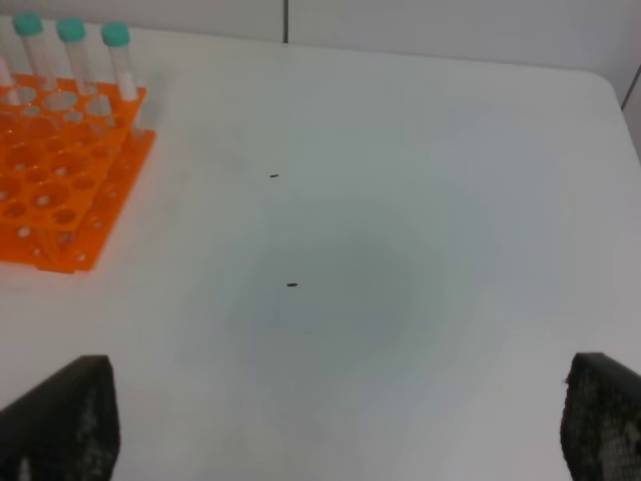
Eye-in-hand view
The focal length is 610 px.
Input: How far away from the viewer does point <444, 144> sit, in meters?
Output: Estimated at 0.576 m.
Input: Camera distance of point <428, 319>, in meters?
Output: About 0.448 m.
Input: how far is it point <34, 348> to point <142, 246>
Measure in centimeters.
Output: Approximately 10.8 cm.
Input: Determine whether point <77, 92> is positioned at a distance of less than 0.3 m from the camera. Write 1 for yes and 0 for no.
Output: 0
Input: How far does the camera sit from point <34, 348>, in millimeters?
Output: Around 421 mm.
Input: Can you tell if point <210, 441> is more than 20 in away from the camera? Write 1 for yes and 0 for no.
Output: 0
